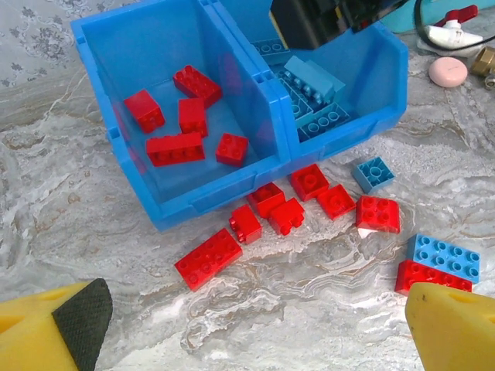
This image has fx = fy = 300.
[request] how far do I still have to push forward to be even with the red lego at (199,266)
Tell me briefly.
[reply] Roughly 0.170 m.
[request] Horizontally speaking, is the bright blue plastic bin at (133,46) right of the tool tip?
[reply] no
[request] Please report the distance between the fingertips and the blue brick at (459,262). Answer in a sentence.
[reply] That's about 0.300 m.
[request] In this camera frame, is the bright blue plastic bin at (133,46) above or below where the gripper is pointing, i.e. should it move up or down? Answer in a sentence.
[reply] The answer is up.
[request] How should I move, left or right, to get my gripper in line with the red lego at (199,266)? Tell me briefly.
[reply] Going by the photo, left.
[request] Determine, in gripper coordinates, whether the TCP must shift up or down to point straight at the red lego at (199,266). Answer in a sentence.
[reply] Go down.
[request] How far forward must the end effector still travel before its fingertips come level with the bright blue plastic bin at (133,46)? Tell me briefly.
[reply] Approx. 0.342 m.
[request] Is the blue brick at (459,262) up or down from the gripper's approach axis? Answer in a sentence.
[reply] It's down.
